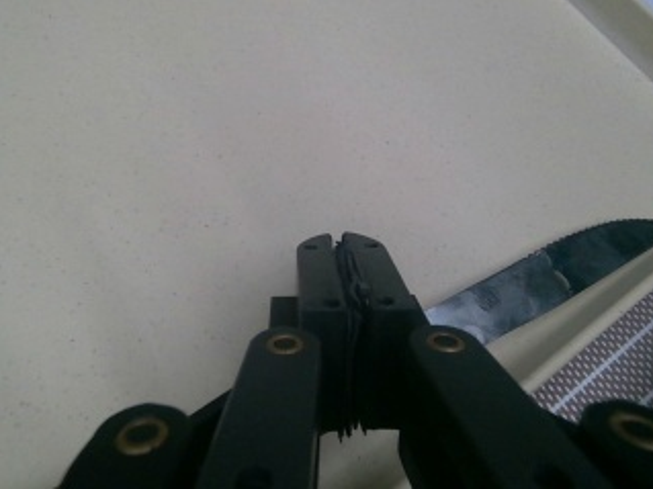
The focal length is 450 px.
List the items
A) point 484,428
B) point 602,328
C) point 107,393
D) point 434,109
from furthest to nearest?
point 434,109 → point 602,328 → point 107,393 → point 484,428

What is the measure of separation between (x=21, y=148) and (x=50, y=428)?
0.072 meters

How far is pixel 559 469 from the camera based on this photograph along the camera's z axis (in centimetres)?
4.8

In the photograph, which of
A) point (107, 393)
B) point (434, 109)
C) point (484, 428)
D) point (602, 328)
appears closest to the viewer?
point (484, 428)

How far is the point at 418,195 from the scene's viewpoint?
0.432ft

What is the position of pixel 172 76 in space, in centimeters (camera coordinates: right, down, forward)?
(-4.6, -5.0, 13.0)

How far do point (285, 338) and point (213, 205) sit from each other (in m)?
0.059

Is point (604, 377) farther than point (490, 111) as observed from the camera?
No

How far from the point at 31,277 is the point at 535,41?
18.2 cm

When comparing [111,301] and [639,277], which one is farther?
[639,277]

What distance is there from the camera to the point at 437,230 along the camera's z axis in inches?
5.05

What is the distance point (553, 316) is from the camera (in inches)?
4.85

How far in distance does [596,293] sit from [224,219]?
0.344 ft

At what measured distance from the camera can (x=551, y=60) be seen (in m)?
0.166

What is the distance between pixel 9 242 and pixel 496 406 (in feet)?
0.360

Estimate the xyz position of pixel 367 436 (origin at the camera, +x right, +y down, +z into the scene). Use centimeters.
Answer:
(0.8, 3.7, 8.7)

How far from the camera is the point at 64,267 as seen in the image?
10.3cm

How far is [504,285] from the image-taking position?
4.81 inches

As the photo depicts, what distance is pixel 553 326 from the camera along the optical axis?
0.122m

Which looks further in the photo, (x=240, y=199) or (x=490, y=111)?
(x=490, y=111)

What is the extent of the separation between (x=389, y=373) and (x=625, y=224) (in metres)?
0.107

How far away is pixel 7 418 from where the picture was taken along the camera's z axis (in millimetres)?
89

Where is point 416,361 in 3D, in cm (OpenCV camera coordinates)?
(1.3, 1.7, 6.6)
